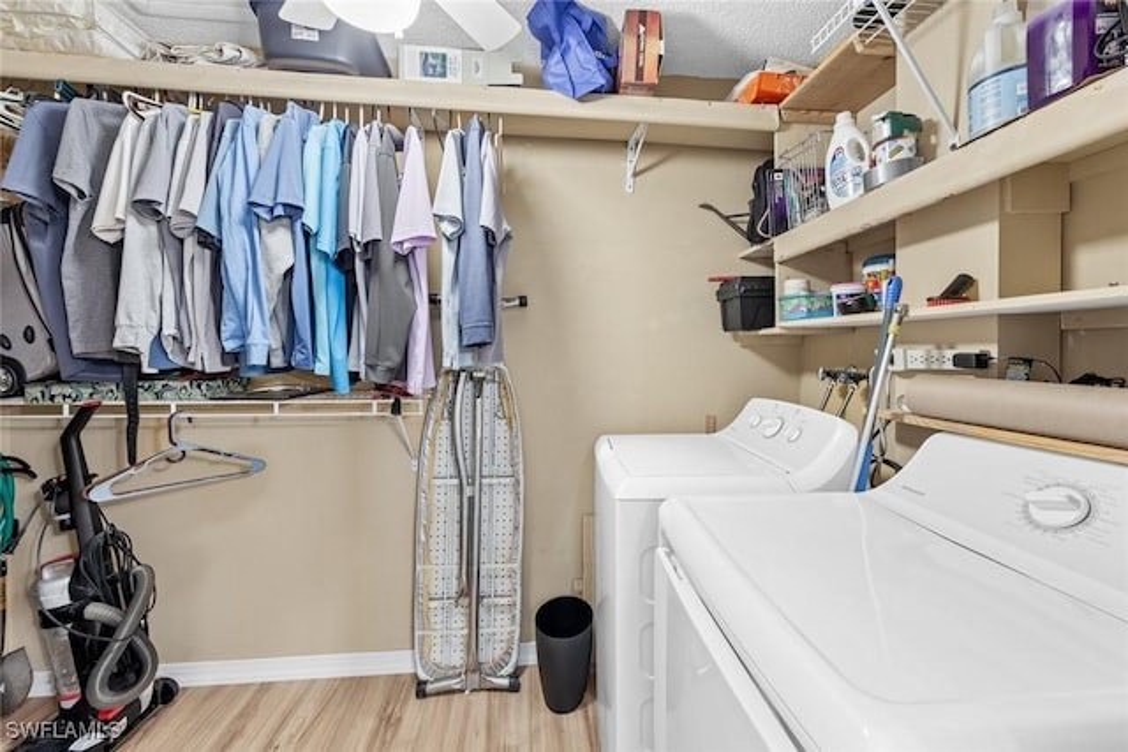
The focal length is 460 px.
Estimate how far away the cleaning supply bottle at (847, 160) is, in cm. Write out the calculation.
Edge pixels: (845, 111), (845, 203)
Real span ~ 26.6 cm
Apparent span = 203 - 111 = 92 px
Depth = focal length * real span / apparent span = 460 * 26.6 / 92 = 133.0 cm
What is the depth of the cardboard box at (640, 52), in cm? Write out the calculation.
Edge pixels: (643, 9), (637, 95)
Real span ~ 30.2 cm
Apparent span = sqrt((643 - 637)**2 + (95 - 9)**2) = 86 px
Depth = focal length * real span / apparent span = 460 * 30.2 / 86 = 161.5 cm
